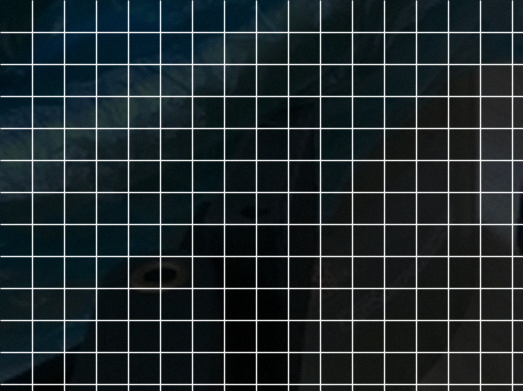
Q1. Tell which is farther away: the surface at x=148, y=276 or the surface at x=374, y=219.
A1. The surface at x=374, y=219.

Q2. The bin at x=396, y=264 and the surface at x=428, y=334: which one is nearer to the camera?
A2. The bin at x=396, y=264.

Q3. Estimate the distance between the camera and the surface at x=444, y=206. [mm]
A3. 199 millimetres.

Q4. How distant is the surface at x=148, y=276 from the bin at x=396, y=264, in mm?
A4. 137 millimetres.

